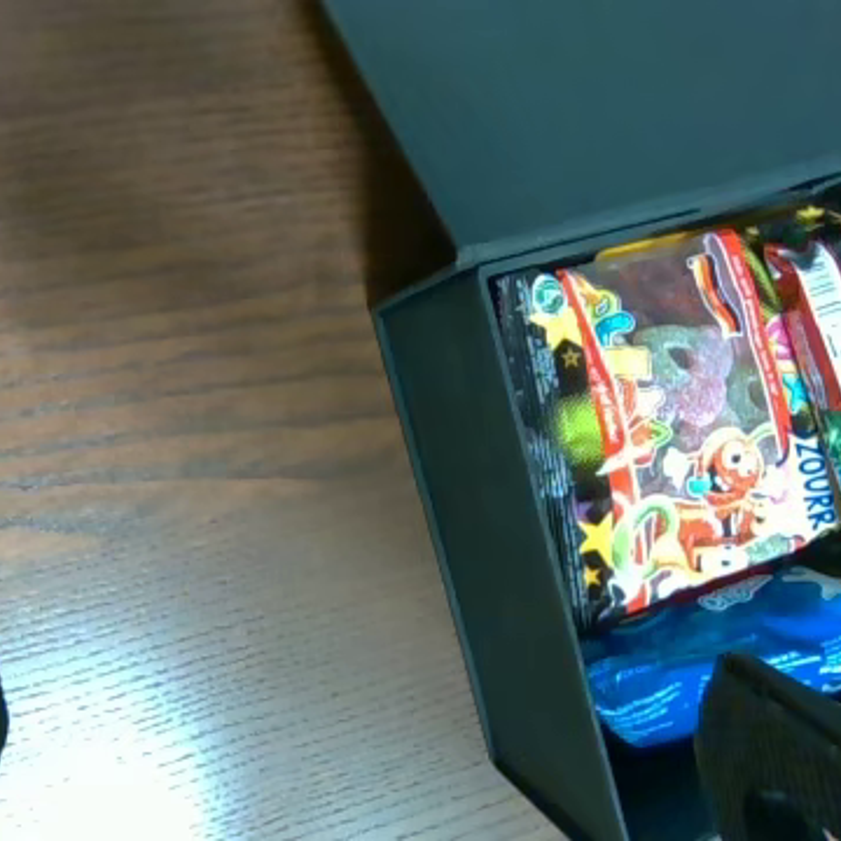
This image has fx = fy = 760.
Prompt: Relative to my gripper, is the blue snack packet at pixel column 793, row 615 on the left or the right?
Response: Right.

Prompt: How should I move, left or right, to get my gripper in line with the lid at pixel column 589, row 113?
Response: Right.

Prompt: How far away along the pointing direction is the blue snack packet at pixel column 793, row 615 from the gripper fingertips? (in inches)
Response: Roughly 4.9 inches.

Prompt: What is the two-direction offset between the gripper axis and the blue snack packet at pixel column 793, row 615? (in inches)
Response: Right 5.8 inches, then down 3.7 inches.

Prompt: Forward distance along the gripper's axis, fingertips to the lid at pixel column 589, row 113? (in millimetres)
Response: Roughly 175 millimetres.

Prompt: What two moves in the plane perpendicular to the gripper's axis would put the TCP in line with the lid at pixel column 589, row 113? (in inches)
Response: Right 2.9 inches, then up 2.2 inches.

